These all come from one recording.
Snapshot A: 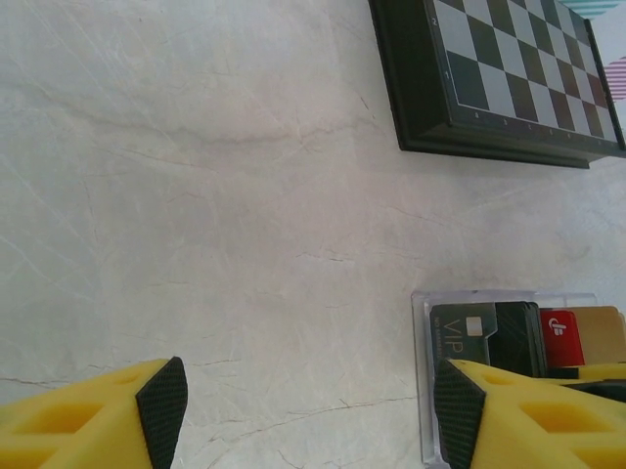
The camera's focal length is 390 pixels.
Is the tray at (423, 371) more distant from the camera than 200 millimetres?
Yes.
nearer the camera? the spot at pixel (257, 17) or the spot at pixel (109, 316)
The spot at pixel (109, 316).
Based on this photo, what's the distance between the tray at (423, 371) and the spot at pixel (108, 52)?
Around 247 millimetres.
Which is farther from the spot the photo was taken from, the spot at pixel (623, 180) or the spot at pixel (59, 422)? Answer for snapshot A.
The spot at pixel (623, 180).
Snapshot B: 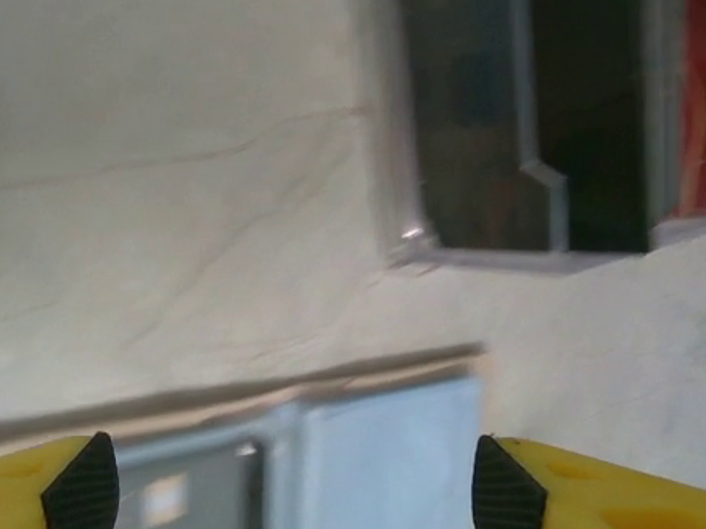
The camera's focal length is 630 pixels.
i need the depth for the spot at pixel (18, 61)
Around 120 millimetres.
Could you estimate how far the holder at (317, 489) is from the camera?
Around 180 millimetres.
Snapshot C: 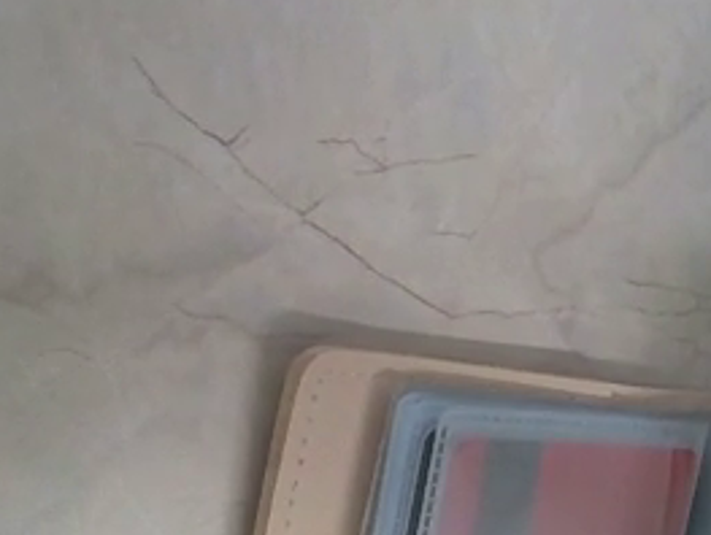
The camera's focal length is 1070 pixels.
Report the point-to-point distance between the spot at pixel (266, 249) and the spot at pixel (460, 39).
Around 43 millimetres.
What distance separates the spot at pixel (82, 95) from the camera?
Around 127 millimetres.
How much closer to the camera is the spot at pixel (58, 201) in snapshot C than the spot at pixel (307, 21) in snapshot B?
30 millimetres.
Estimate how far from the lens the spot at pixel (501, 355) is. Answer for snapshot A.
Around 221 millimetres.
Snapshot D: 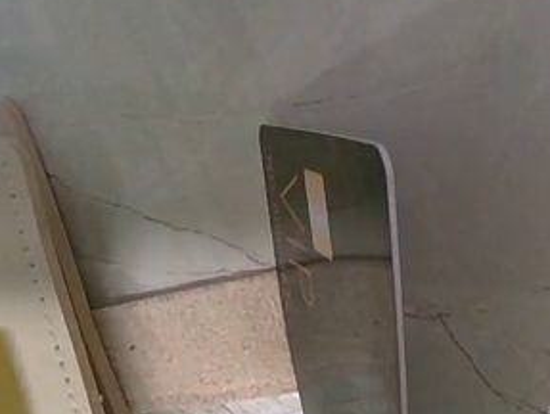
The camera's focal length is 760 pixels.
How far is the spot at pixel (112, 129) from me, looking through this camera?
Around 136 millimetres.
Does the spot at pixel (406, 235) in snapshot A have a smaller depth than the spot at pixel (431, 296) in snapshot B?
No.
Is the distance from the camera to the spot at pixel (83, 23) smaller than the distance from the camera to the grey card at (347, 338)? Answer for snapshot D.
No.
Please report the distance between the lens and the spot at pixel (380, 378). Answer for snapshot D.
Around 108 millimetres.
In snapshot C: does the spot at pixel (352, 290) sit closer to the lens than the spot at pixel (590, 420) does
Yes.
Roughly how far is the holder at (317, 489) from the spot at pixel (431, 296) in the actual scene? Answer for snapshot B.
Around 66 millimetres.
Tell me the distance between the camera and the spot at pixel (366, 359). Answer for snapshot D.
Around 110 millimetres.
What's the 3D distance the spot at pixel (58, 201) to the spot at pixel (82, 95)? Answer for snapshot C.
Around 13 millimetres.
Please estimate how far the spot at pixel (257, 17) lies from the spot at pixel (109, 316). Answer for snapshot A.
Around 185 millimetres.
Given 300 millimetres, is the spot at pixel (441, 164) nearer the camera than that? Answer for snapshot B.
Yes.
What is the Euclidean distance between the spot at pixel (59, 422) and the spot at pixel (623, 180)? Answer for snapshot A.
Around 718 millimetres.
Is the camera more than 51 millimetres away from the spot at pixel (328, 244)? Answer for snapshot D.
Yes.
